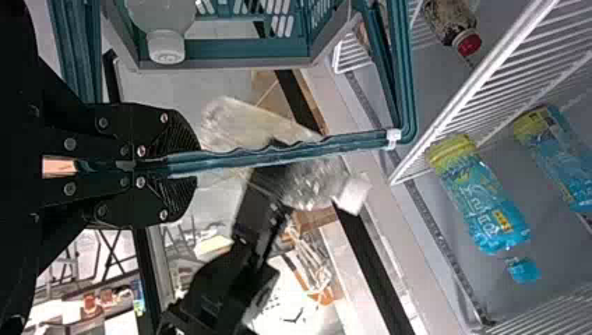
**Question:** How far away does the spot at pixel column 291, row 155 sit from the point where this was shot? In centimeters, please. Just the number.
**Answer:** 17.7

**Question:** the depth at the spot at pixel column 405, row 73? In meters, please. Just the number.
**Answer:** 0.219

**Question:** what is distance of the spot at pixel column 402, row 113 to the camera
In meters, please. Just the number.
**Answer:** 0.222

